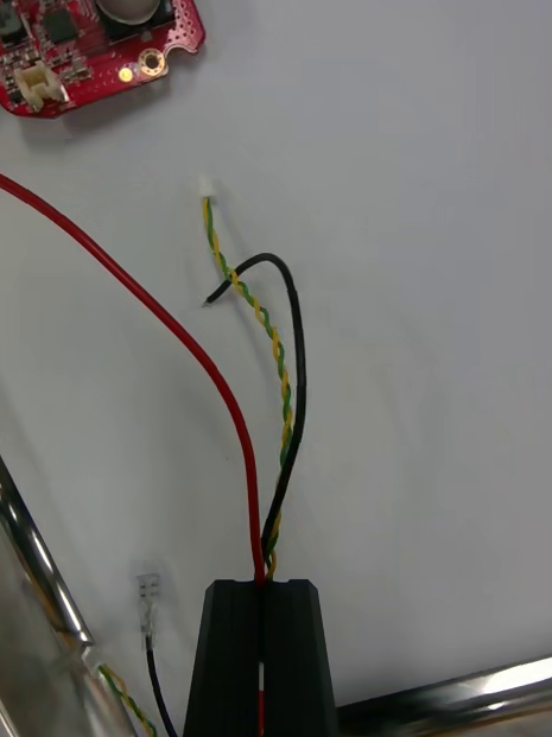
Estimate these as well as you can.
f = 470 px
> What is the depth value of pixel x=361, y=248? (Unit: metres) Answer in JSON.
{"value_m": 0.127}
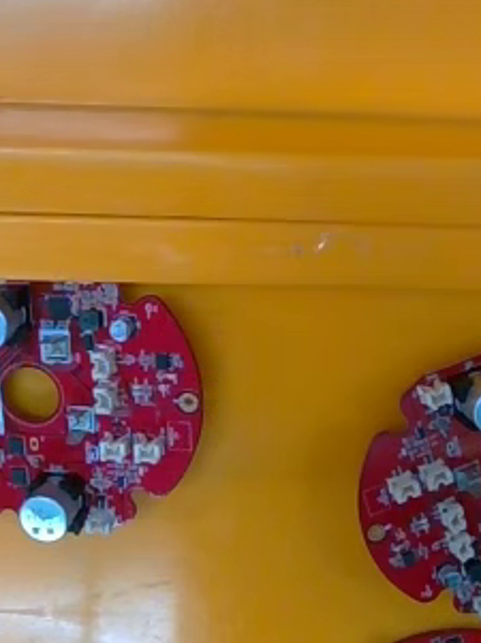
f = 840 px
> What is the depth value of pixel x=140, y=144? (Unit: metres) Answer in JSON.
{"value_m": 0.197}
